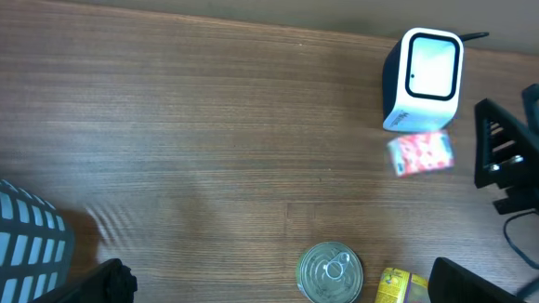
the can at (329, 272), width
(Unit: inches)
Approximately 3.1 inches
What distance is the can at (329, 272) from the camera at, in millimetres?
Approximately 350 millimetres
